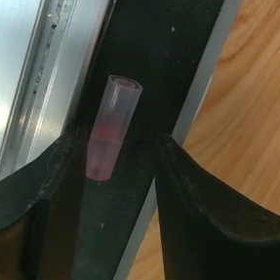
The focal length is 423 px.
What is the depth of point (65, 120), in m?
0.14
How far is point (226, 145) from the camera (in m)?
0.15
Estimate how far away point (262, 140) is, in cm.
14.6
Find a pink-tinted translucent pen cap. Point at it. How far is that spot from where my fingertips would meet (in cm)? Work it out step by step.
Where the fingertips would meet: pixel (117, 141), depth ≈ 14.9 cm
Pink-tinted translucent pen cap: pixel (112, 128), depth ≈ 15.3 cm
Forward = object depth - fingertip depth = 15.3 - 14.9 = 0.4 cm
Right of the fingertips ≈ -0.2 cm
Down from the fingertips ≈ -0.4 cm
Total distance = √(forward² + right² + down²) = √(0.4² + (-0.2)² + (-0.4)²) = 0.6 cm
